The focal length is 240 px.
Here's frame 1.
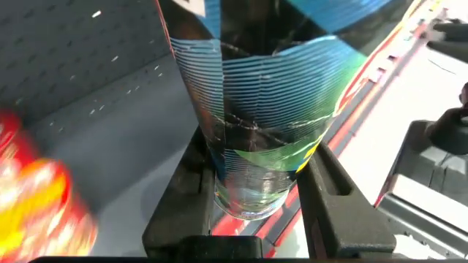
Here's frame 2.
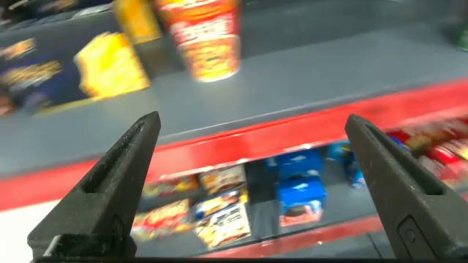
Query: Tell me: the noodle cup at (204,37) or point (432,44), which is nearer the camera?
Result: the noodle cup at (204,37)
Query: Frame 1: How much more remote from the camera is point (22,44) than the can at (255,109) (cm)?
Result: 24.9 cm
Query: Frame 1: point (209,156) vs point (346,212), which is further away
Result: point (209,156)
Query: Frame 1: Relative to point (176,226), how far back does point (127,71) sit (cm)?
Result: 36.4 cm
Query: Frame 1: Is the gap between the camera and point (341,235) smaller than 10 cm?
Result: yes
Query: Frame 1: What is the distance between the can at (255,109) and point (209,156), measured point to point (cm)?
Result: 4.9 cm
